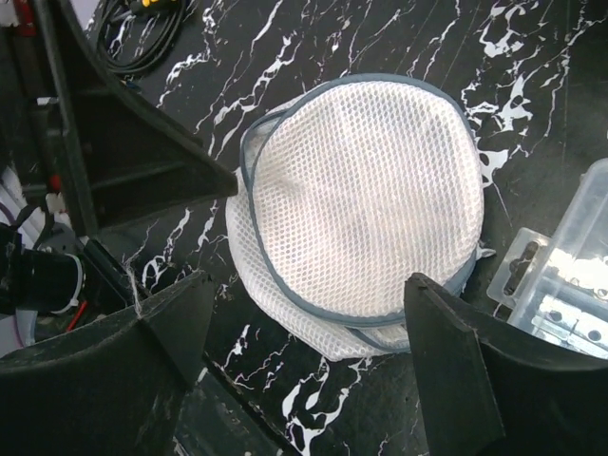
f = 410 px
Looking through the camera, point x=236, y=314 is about 34.6 cm away.
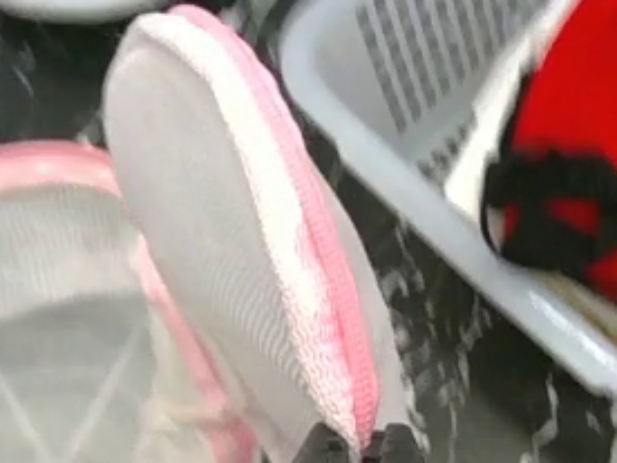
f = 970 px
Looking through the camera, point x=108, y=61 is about 56.2 cm away.
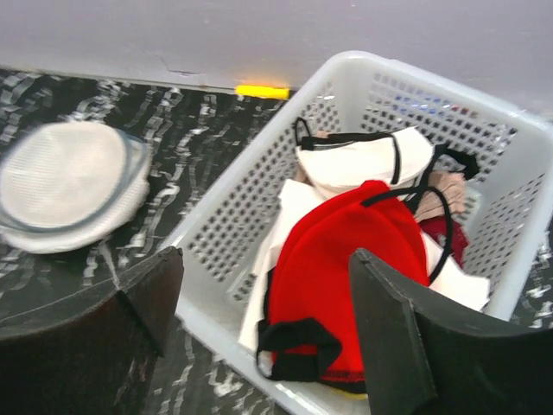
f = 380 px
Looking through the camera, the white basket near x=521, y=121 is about 36.6 cm away.
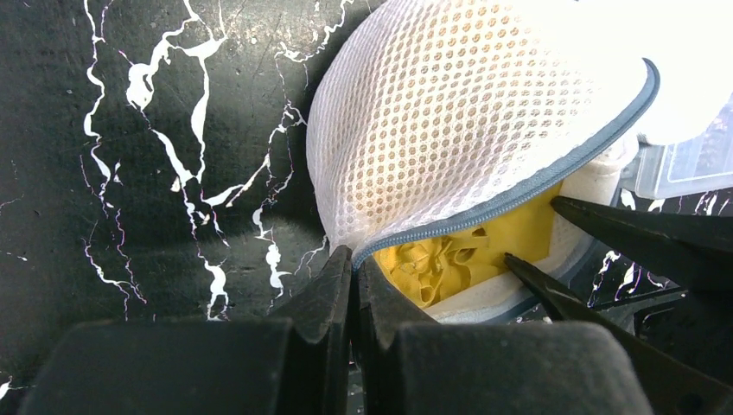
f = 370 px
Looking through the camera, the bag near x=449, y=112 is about 11.5 cm away.
